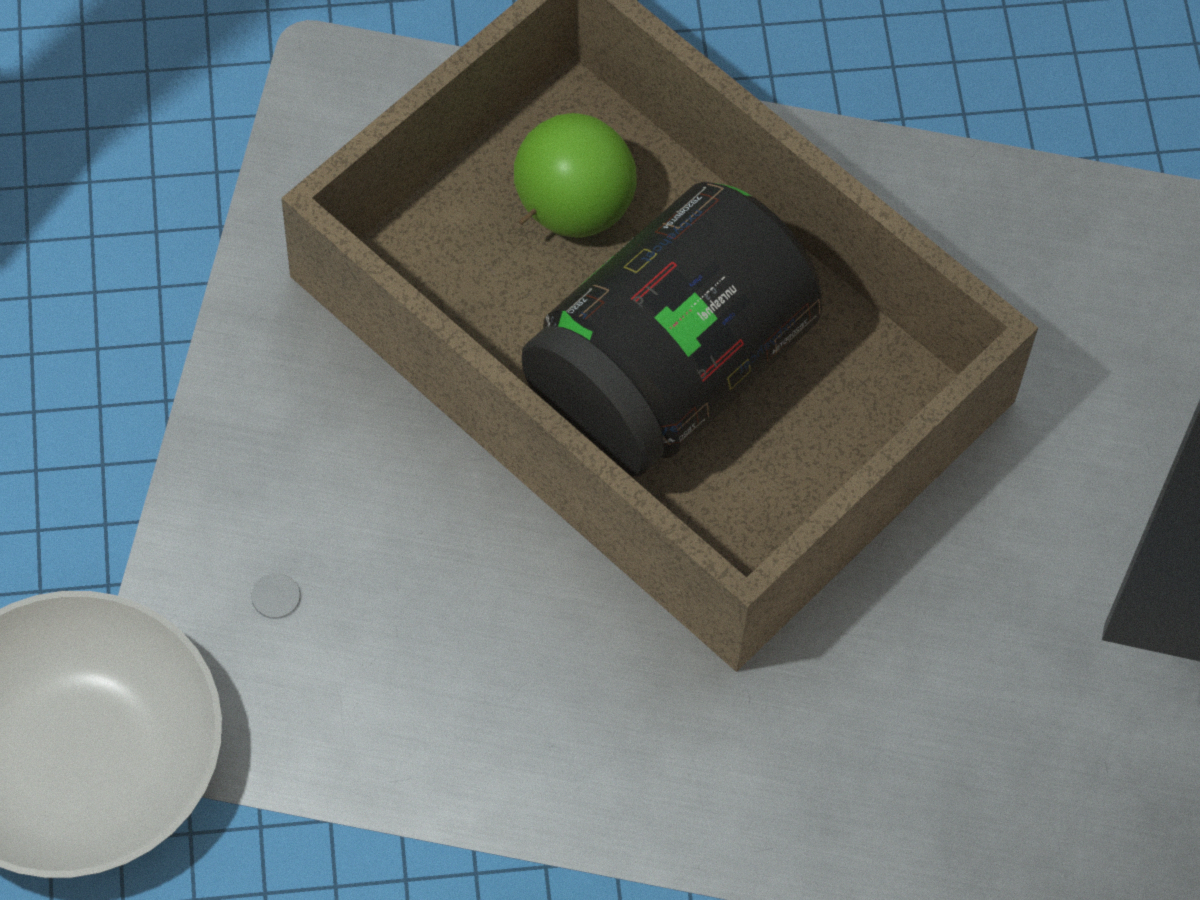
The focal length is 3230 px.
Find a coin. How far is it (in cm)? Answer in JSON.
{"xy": [275, 596], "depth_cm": 151.0}
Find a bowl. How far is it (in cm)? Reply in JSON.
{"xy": [98, 732], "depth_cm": 147.5}
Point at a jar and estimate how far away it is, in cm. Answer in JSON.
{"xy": [675, 325], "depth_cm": 148.2}
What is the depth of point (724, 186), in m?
1.520
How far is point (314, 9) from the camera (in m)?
1.662
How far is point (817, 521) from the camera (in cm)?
145.5
